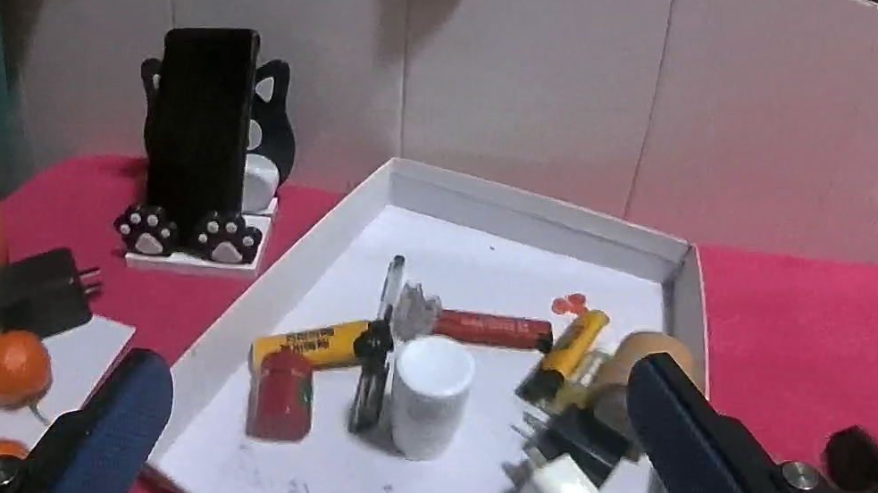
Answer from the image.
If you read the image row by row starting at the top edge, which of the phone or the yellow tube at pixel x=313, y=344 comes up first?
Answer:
The phone
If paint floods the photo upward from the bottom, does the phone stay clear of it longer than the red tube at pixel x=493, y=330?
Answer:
Yes
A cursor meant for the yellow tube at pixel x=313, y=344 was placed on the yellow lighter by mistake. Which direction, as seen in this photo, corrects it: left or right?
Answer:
Left
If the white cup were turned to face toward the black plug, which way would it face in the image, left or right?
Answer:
Left
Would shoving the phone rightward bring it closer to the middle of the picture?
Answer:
Yes
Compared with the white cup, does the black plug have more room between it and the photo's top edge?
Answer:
No
